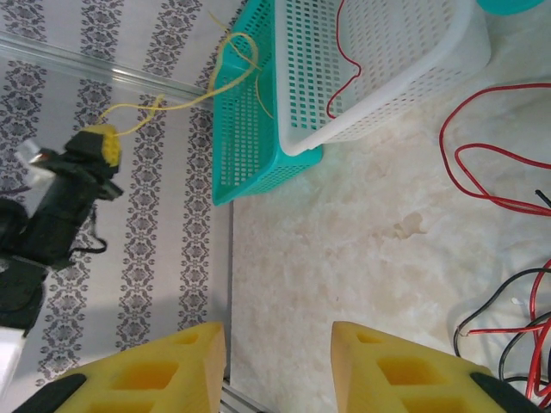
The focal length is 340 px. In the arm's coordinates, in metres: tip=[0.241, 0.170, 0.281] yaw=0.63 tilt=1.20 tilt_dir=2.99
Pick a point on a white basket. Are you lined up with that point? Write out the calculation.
White basket: at (414, 44)
Spot straight below the gripper: right of the image
Gap right in the image ≈ -0.122 m
Gap up in the image ≈ 0.302 m
Image right, in the arm's axes = (cos(yaw), sin(yaw)) = (cos(0.63), sin(0.63)) = (0.808, 0.589)
Image up, in the arm's axes = (-sin(yaw), cos(yaw)) = (-0.589, 0.808)
Move = gap right × image right + gap up × image up = -0.122 × (0.808, 0.589) + 0.302 × (-0.589, 0.808) = (-0.276, 0.172) m
New position = tip + move = (0.241, 0.170) + (-0.276, 0.172) = (-0.035, 0.342) m
Length of the move = √((-0.276)² + 0.172²) = 0.325 m
Lined up (within 0.02 m)? 0.325 ≥ 0.02, so no
